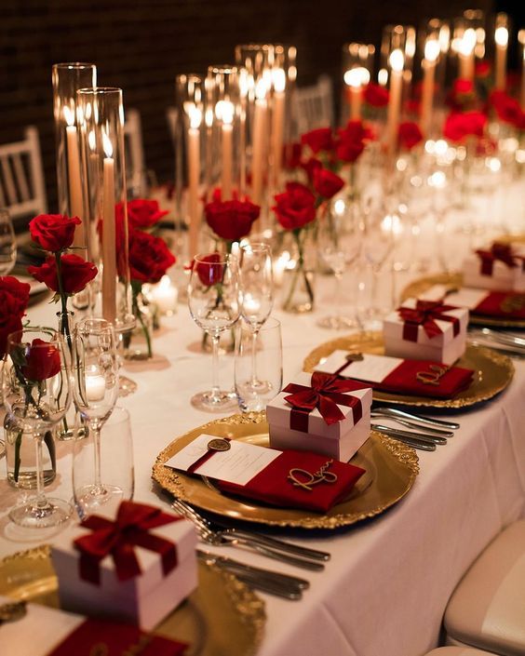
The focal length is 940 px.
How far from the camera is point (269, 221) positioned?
2.72m

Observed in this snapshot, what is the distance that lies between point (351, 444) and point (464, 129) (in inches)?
80.6

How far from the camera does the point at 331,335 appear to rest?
216 cm

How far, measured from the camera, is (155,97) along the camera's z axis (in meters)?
5.53

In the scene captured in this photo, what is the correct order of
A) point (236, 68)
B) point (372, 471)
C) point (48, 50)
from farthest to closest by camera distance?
point (48, 50), point (236, 68), point (372, 471)

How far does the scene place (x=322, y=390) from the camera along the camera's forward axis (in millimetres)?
1510

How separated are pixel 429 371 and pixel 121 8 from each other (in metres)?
3.93

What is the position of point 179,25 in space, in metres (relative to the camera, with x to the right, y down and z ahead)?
(-0.49, -1.79, 5.55)

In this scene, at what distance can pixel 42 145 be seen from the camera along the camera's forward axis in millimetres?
4938

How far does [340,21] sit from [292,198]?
526cm

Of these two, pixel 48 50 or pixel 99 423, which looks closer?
pixel 99 423

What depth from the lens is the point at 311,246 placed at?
242cm

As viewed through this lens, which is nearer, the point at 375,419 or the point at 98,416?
the point at 98,416

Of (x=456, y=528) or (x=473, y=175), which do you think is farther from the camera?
(x=473, y=175)

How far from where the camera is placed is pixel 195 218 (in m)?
2.38

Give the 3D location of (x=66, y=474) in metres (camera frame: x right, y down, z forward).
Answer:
(-0.32, 0.24, 1.51)

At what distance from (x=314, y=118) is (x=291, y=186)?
3155 millimetres

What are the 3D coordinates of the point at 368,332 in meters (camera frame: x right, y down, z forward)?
(0.24, 0.01, 2.09)

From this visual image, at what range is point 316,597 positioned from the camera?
1.20 metres

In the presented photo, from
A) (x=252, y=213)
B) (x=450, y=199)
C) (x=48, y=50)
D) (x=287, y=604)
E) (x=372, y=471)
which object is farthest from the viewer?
(x=48, y=50)

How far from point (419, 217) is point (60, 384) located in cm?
155

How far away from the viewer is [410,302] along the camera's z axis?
82.4 inches

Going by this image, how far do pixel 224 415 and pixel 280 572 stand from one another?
0.52 m
